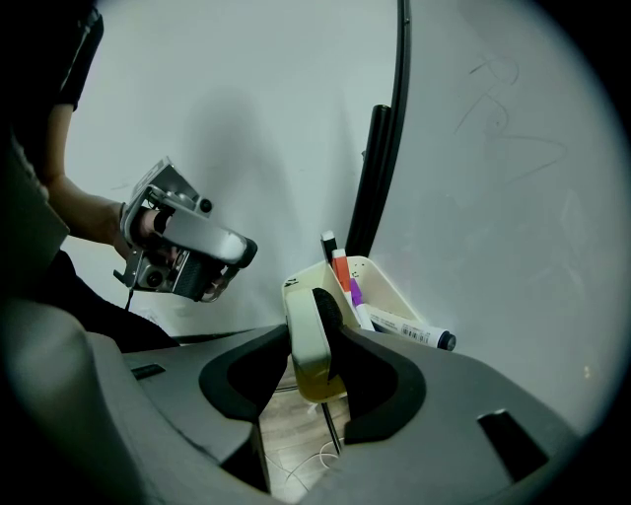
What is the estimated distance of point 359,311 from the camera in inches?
5.67

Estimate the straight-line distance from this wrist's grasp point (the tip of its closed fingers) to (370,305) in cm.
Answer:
8.9

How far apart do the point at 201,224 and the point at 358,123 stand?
695 mm

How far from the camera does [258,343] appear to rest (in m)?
0.067

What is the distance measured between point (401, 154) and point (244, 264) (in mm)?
164

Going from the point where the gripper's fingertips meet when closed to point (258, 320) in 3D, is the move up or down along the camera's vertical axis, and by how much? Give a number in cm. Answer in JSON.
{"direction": "down", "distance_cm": 40.0}

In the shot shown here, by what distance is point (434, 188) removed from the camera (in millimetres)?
86

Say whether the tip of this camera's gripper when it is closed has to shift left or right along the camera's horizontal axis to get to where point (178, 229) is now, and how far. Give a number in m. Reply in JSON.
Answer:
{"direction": "left", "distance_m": 0.095}

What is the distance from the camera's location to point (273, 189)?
21.45 inches

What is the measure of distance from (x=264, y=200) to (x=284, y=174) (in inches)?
5.07

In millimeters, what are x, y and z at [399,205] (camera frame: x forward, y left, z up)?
(122, -77, 42)

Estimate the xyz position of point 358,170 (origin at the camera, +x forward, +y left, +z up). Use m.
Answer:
(0.602, -0.193, 0.363)

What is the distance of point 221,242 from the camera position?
3.79 inches

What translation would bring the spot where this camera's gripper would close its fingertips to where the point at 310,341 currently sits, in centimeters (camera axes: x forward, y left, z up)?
(-2.4, -0.4, -0.2)

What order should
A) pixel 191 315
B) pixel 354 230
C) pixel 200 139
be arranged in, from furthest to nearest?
pixel 191 315 > pixel 200 139 > pixel 354 230

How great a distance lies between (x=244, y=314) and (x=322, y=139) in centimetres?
100.3

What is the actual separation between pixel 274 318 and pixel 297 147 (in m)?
0.975

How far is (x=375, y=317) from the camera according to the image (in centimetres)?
13.6

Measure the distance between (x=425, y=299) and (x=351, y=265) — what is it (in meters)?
0.093

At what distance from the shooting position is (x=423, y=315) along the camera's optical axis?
0.097m

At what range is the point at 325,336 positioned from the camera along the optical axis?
85mm

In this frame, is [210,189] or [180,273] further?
[210,189]

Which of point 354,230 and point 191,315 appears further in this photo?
point 191,315

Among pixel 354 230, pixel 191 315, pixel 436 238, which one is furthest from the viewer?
pixel 191 315

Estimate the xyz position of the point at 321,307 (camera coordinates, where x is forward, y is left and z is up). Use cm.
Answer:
(10.2, -0.5, -4.0)

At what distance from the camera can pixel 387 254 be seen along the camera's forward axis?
0.462ft

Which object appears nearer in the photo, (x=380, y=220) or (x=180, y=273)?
(x=180, y=273)
